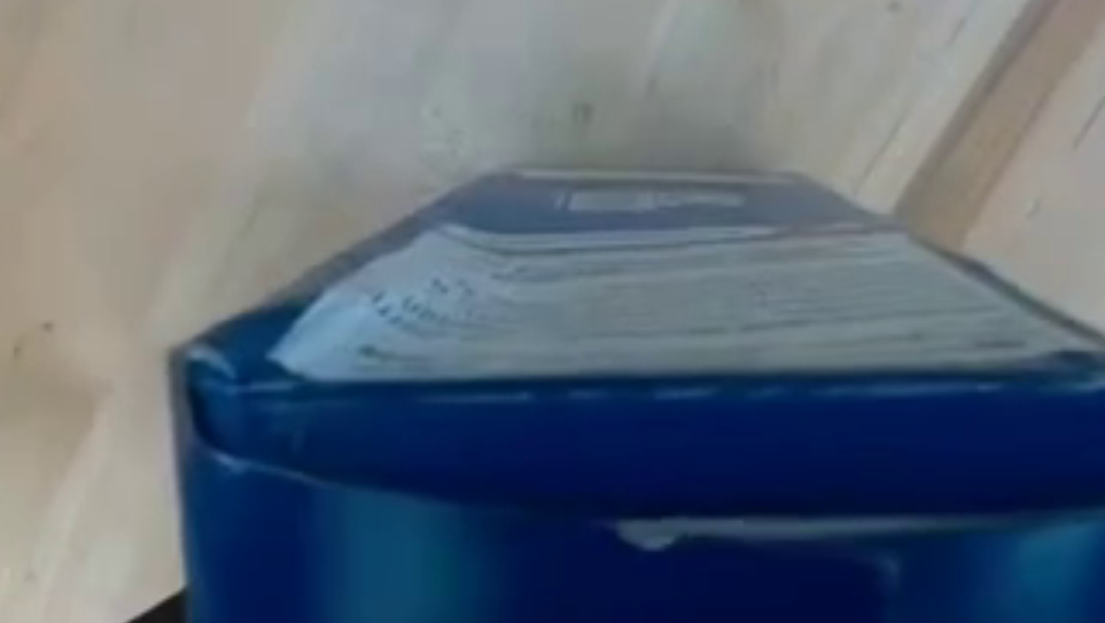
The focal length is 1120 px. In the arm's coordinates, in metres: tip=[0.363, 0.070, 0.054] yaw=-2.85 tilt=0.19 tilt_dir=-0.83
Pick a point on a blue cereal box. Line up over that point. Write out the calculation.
Blue cereal box: at (679, 562)
Going straight down, the gripper lands at: (626, 578)
Offset right in the image: about 0.002 m
Offset up in the image: about 0.023 m
Image right, in the arm's axes = (cos(yaw), sin(yaw)) = (cos(-2.85), sin(-2.85)) = (-0.958, -0.287)
Image up, in the arm's axes = (-sin(yaw), cos(yaw)) = (0.287, -0.958)
Move = offset right * image right + offset up * image up = 0.002 * (-0.958, -0.287) + 0.023 * (0.287, -0.958) = (0.005, -0.023) m
New position = tip + move = (0.363, 0.070) + (0.005, -0.023) = (0.368, 0.047) m
Distance to move = sqrt(0.005^2 + (-0.023)^2) = 0.024 m
Lined up to begin with (within 0.02 m)? 0.024 >= 0.02, so no
